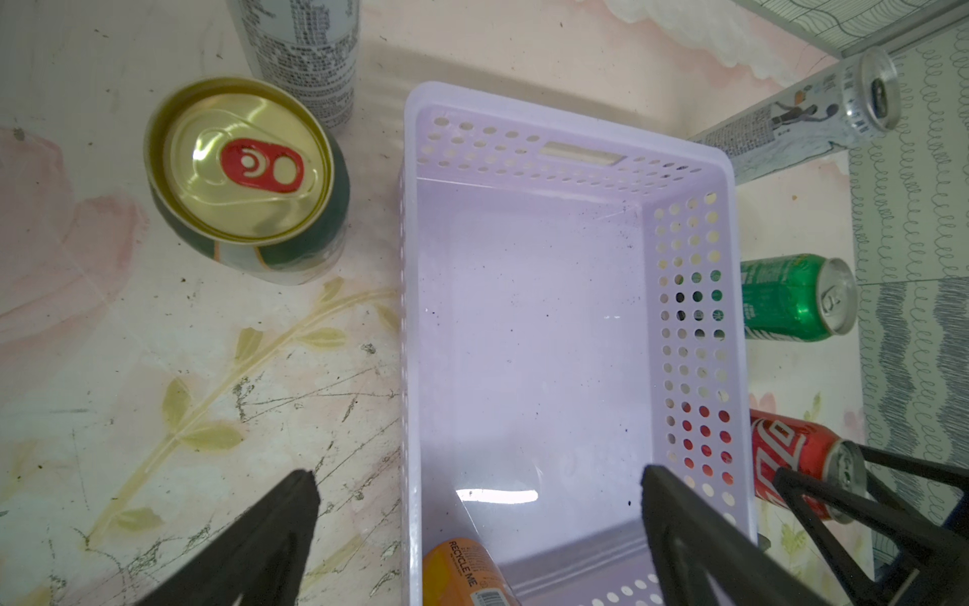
[request] As the gripper's camera sees it, which way, up or down, to aim at the dark green can at <246, 174>?
[reply] Up
[request] Is the dark green can at <246, 174> still farther away than 5 inches along the line the tool tip is pointing? Answer yes or no.
[reply] No
[request] The dark green can at <246, 174> on the left side of the tool? Answer yes or no.
[reply] Yes
